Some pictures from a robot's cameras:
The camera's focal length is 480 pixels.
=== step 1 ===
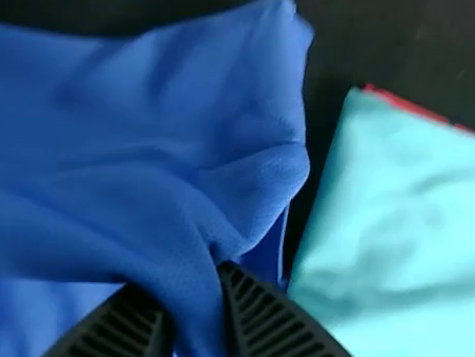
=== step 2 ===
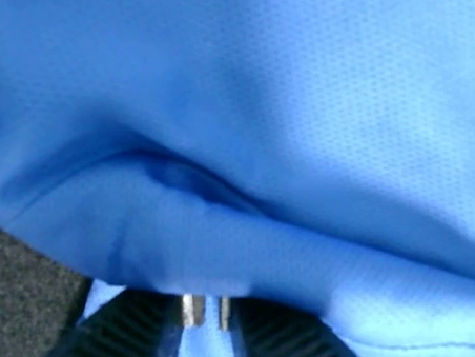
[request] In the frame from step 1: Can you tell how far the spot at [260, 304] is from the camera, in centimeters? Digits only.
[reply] 10.8
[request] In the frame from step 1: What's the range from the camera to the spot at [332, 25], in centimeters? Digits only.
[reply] 26.8
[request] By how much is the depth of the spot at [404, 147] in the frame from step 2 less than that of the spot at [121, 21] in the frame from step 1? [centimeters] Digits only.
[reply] 12.5
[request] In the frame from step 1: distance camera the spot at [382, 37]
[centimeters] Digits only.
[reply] 27.4
